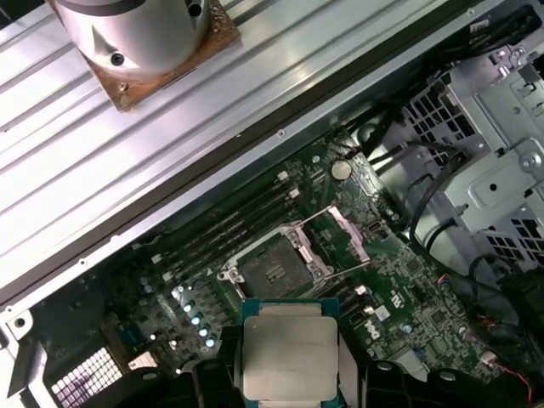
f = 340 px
From the lens, the socket at (274, 269) is about 34.2 cm away.
The spot at pixel (497, 206) and the spot at pixel (259, 375) differ in depth, and the closer of them is the spot at pixel (259, 375).
The camera depth at the spot at pixel (165, 357) is 33.6 cm.
In camera coordinates, the spot at pixel (526, 224) has a depth of 28.5 cm.
